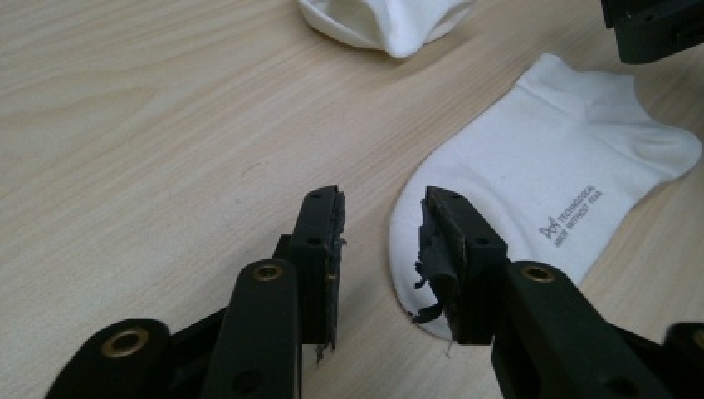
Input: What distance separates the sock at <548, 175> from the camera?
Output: around 6.8 inches
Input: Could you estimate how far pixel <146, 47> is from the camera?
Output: around 6.7 inches
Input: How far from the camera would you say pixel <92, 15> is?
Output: around 6.9 inches
